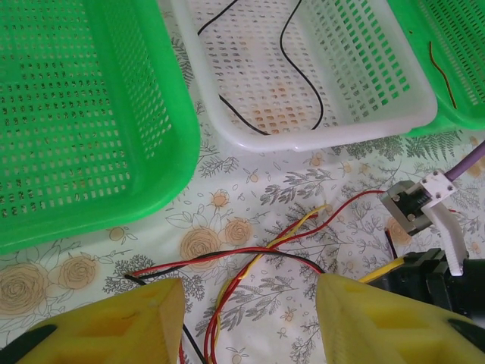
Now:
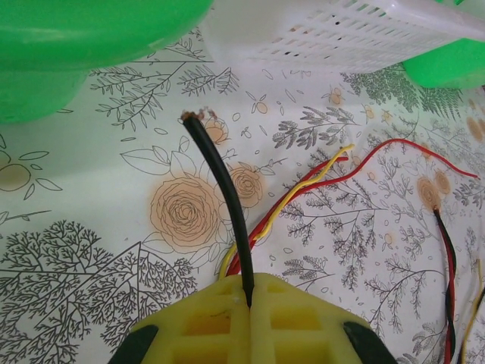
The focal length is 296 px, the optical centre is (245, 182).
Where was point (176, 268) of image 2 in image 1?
[193, 280]
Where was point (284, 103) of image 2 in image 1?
[271, 172]
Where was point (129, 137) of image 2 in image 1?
[170, 208]
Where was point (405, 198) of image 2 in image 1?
[372, 234]
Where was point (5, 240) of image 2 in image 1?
[114, 263]
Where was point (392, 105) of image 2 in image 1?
[373, 157]
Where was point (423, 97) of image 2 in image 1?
[410, 144]
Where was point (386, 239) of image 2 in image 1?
[348, 265]
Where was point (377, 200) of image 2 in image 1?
[343, 236]
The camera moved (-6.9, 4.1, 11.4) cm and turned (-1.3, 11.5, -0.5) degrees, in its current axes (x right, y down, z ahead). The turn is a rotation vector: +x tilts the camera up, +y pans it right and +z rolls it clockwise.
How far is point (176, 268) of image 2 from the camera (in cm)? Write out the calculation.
Same point in image 1: (193, 280)
Lens distortion: small
Corrected for the turn = (193, 280) rotated by (1.3, -11.5, 0.5) degrees = (128, 277)
Disparity in x = 128 - 176 = -48 px
Pixels from centre = 128 - 245 = -117 px
Depth = (focal length · move right - pixels from centre · move ahead) / disparity = (296 · (-6.9) - (-117) · 11.4) / (-48) = (-2042.4 - (-1333.8)) / (-48) = -708.6 / (-48) = 14.8 cm
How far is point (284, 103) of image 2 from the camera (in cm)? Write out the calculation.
Same point in image 1: (271, 172)
Lens distortion: small
Corrected for the turn = (271, 172) rotated by (1.3, -11.5, 0.5) degrees = (211, 165)
Disparity in x = 211 - 284 = -73 px
Pixels from centre = 211 - 245 = -34 px
Depth = (focal length · move right - pixels from centre · move ahead) / disparity = (296 · (-6.9) - (-34) · 11.4) / (-73) = (-2042.4 - (-387.6)) / (-73) = -1654.8 / (-73) = 22.7 cm
